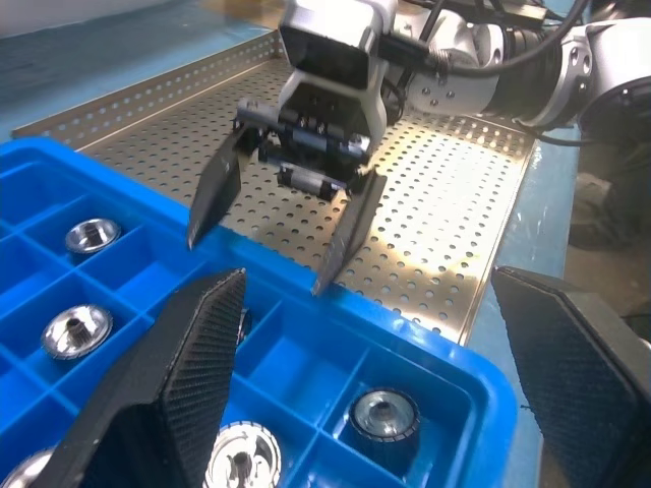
Measure the surface at column 214, row 69 to the surface at column 513, row 326, straight line. Use cm. -> 55.0
Say the depth of the surface at column 573, row 301. Use cm. -> 7.4
Answer this for the image: the surface at column 150, row 109 closer to the camera than the surface at column 513, row 326? -> no
Distance from camera: which is greater, the surface at column 286, row 439 or the surface at column 122, row 251? -> surface at column 122, row 251
For the surface at column 214, row 69 and the surface at column 312, row 460, how much farther from the camera is the first? Use cm. -> 34.6
